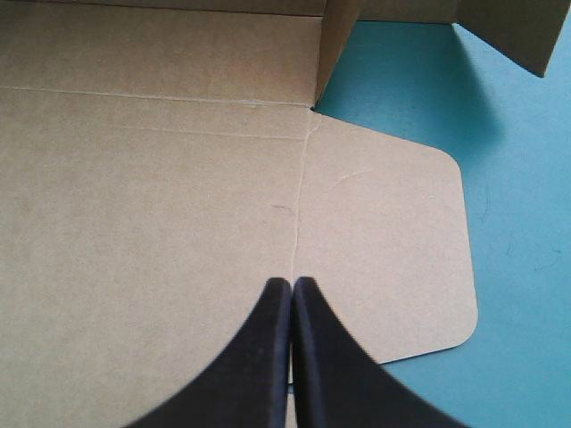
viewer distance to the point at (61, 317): 0.237 m
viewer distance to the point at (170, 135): 0.298 m
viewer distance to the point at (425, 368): 0.222 m
